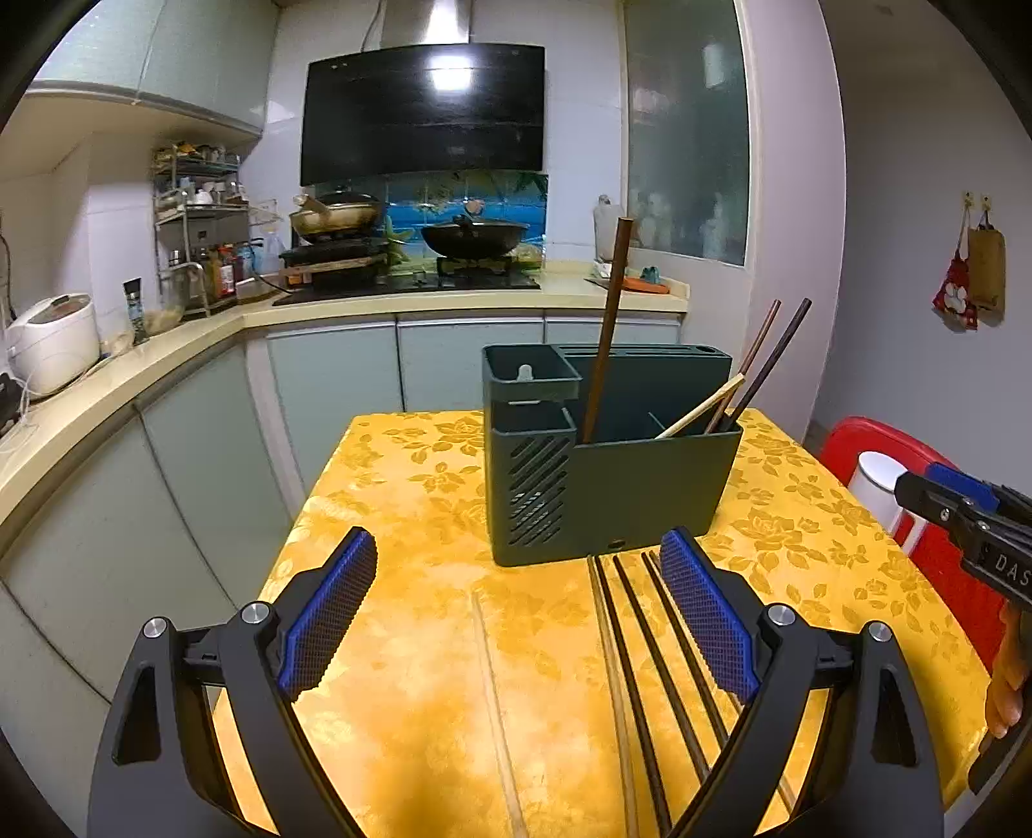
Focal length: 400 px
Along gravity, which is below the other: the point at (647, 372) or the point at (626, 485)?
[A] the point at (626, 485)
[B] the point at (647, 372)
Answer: [A] the point at (626, 485)
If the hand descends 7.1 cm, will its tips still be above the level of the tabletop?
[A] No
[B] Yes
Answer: [B] Yes
